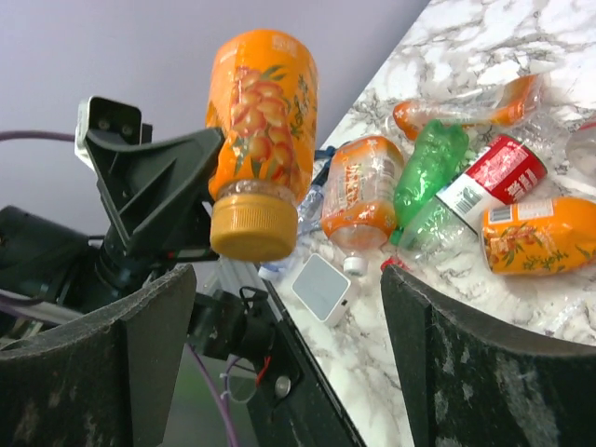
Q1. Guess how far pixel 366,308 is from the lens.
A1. Around 47.0 centimetres.

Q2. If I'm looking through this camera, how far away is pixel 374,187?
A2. Its depth is about 47.1 centimetres.

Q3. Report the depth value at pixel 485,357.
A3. Estimated at 6.3 centimetres.

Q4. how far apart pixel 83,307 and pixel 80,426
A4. It comes to 24.7 centimetres.

